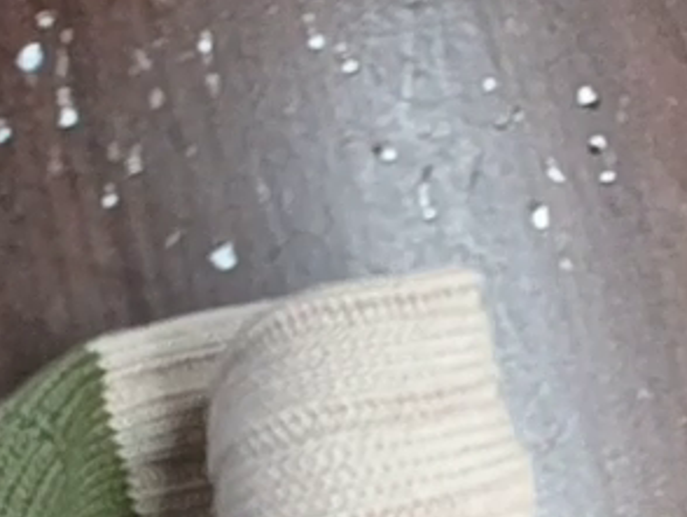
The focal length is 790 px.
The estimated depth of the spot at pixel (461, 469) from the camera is 6.9 centimeters.
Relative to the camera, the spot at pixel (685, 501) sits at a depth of 11.4 centimeters.
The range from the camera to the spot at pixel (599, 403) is 11.4 centimeters.
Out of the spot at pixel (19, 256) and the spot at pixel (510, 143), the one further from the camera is the spot at pixel (510, 143).
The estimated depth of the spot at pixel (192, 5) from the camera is 11.3 centimeters.
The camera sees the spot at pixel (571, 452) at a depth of 11.1 centimeters.
